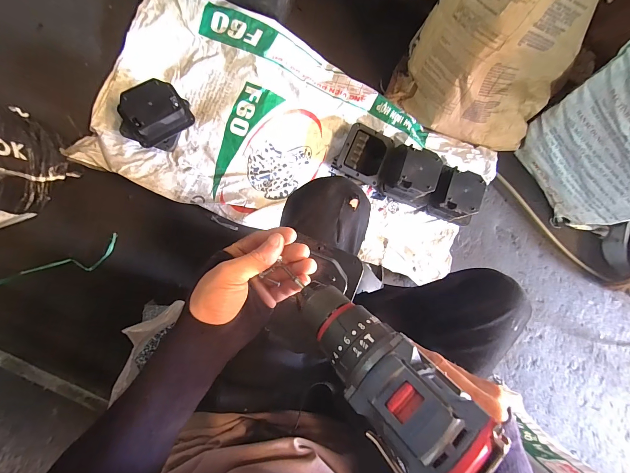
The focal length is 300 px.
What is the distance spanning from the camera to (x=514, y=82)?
2.507 feet

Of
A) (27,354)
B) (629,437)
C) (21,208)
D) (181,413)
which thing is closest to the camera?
(181,413)

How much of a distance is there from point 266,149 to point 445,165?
0.503 meters

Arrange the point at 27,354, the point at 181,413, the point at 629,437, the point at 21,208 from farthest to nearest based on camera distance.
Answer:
the point at 629,437 > the point at 27,354 > the point at 21,208 > the point at 181,413

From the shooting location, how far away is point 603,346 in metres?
0.950

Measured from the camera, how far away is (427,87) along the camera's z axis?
80.7cm

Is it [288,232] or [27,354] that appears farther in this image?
[27,354]

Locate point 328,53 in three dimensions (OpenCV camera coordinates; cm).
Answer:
(4.4, -61.6, 100.3)

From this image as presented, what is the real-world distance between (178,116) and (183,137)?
90mm

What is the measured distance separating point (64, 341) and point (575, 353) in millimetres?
1480

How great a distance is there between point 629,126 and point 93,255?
4.324 feet

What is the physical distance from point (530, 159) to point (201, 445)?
3.621ft

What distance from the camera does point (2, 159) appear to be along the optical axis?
0.584 meters

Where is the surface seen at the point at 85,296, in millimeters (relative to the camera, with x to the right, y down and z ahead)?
(-596, 155, 772)

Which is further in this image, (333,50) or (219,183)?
(333,50)

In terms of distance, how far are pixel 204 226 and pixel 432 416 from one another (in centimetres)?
77.1

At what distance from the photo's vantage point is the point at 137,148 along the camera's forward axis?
77.6 cm

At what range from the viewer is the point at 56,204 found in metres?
0.715

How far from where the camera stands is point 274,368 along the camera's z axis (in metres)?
0.415

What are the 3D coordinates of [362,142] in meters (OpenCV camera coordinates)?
(0.132, -0.261, 0.823)

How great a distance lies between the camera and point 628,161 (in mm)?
711

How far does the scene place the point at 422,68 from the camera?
2.635ft

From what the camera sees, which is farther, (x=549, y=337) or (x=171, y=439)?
(x=549, y=337)
